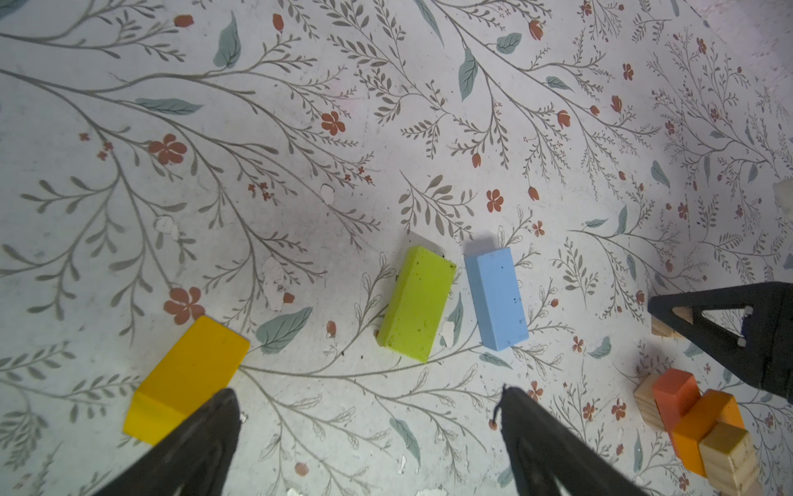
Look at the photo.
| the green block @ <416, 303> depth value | 167 mm. |
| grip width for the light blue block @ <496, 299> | 32 mm. |
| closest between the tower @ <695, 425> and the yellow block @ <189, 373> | The yellow block. |
